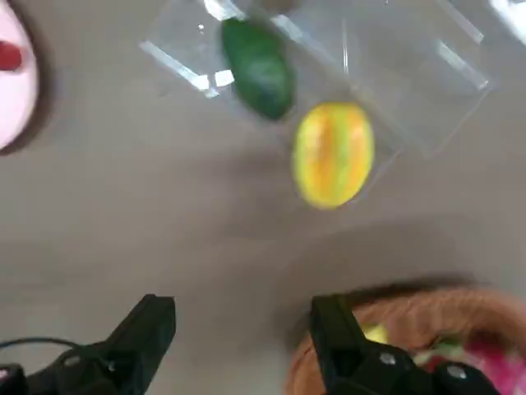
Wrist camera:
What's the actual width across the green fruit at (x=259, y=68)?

4.9 centimeters

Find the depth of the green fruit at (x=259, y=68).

27.5 centimeters

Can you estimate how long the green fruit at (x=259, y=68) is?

9.1 centimeters

